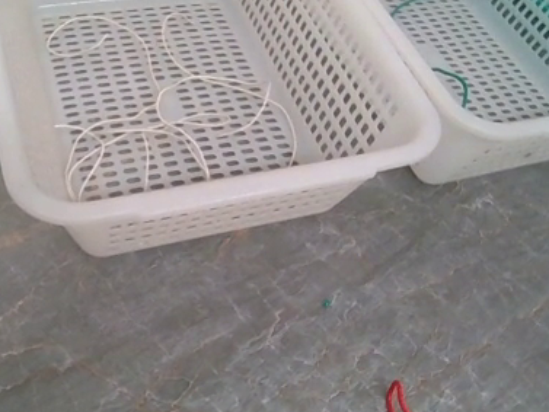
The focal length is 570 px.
**Depth of the surface at (421, 350) from the viewer? Use a full sentence.**
The range from the camera to the surface at (421, 350) is 396 mm.

**Which sits in front relative to the camera, the surface at (210, 236) or the surface at (92, 312)? Use a full sentence.**
Of the surface at (92, 312) and the surface at (210, 236), the one nearer the lens is the surface at (92, 312).

**From the camera, how far is the surface at (251, 141)? Use a full sentence.**
The camera is separated from the surface at (251, 141) by 469 mm.

**From where this photo was taken, how far away is the surface at (201, 140)? Use a full sentence.**
The range from the camera to the surface at (201, 140) is 465 mm.

**Distance from camera to the surface at (334, 325): does it exceed 600 mm? Yes or no?**
no

